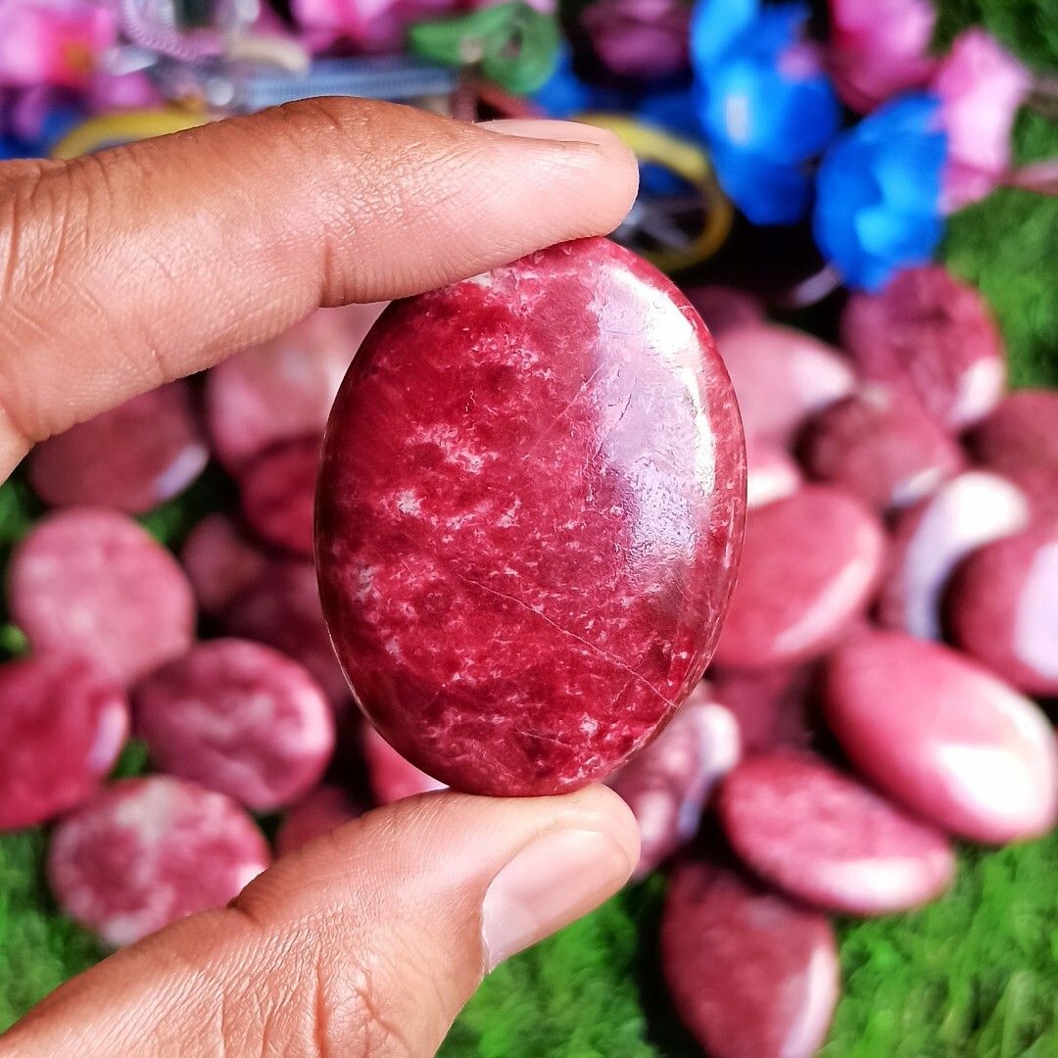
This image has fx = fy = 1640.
<question>will need to grip the polished oval stone at (x=532, y=518), how wide is it
Measure in mm. Format: JSON</question>
<answer>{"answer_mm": 42}</answer>
<question>How much distance lies between the blue artificial flower at (x=883, y=192) and the polished oval stone at (x=532, y=518), point to point (mm)? Format: JSON</question>
<answer>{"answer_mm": 107}</answer>
<question>What distance separates the blue artificial flower at (x=883, y=192) from the camera (mm)? Format: JSON</question>
<answer>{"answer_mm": 242}</answer>
